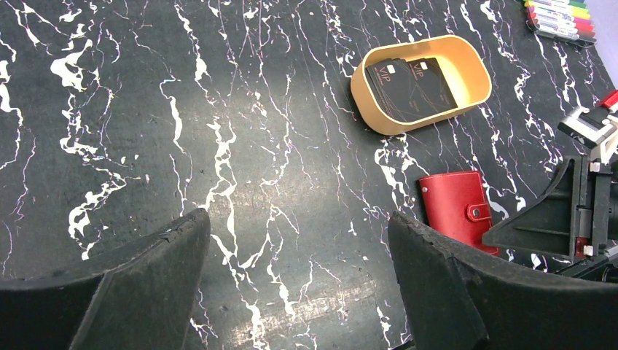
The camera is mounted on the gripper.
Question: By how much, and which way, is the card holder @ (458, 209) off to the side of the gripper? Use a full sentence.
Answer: Measured left/right from the fingertips, the card holder sits 18.6 cm to the right.

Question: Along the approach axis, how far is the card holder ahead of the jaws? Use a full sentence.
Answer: Ignoring sideways offset, the card holder is ahead of the fingertips along the gripper's axis by 12.8 cm.

